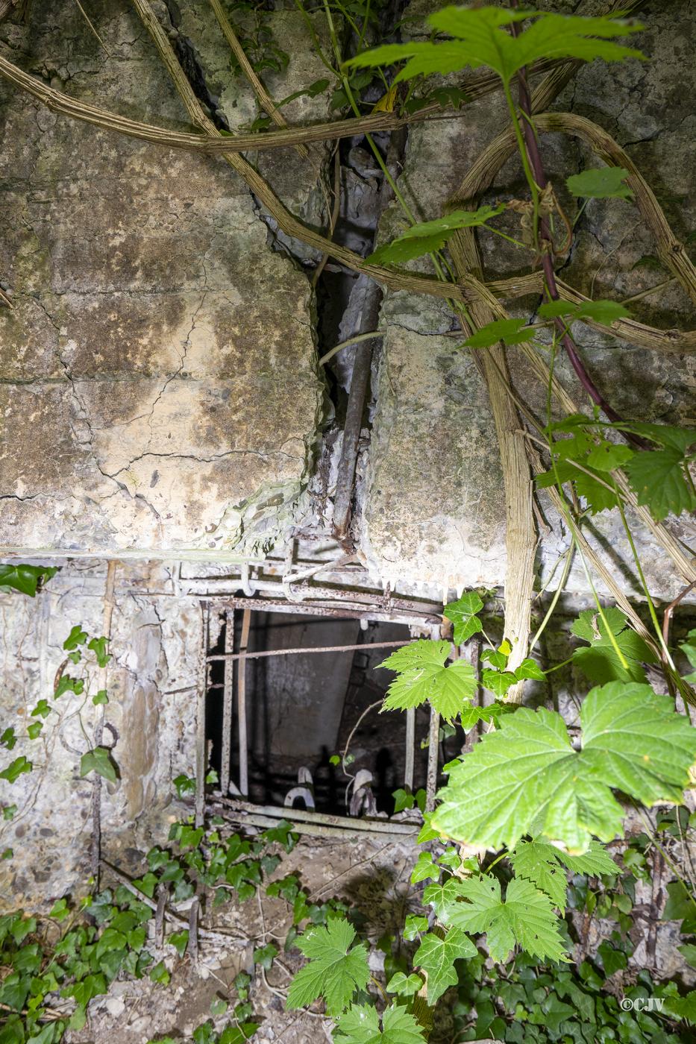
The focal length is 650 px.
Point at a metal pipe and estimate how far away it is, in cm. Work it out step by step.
Location: (202, 725)
Opposite edges: (198, 825), (204, 602)
Span in the image = sqrt((204 - 198)^2 + (825 - 602)^2) = 223 px
Actual span ≈ 55.6 cm
Depth = focal length * actual span / span in the image = 650 * 55.6 / 223 = 162.1 cm
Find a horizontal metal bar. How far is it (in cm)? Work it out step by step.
Location: (318, 816)
Opposite edges: (213, 798), (416, 831)
Span in the image = sqrt((416 - 213)^2 + (831 - 798)^2) = 206 px
Actual span ≈ 51.6 cm
Depth = focal length * actual span / span in the image = 650 * 51.6 / 206 = 162.8 cm
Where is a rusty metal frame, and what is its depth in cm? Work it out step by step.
Location: (229, 659)
Opposite edges: (266, 826), (336, 590)
Span in the image = sqrt((336 - 266)^2 + (826 - 590)^2) = 246 px
Actual span ≈ 59.8 cm
Depth = focal length * actual span / span in the image = 650 * 59.8 / 246 = 158.0 cm
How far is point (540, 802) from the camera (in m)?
0.759
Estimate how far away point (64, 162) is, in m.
1.262
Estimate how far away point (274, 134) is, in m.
1.159
